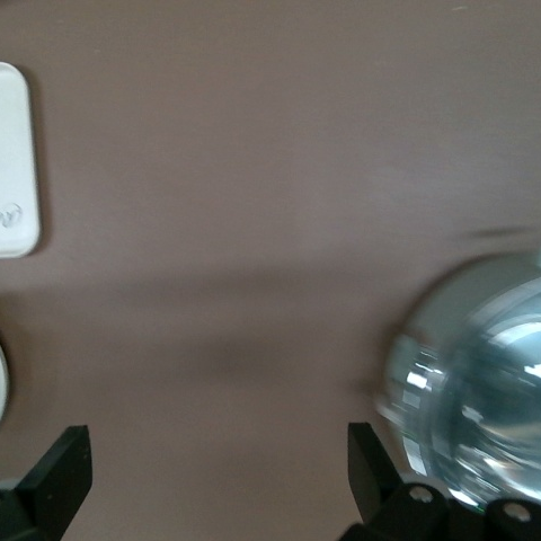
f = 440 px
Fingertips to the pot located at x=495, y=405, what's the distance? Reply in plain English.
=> Approximately 0.311 metres.
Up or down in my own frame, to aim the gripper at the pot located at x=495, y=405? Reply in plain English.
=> The gripper should go down.
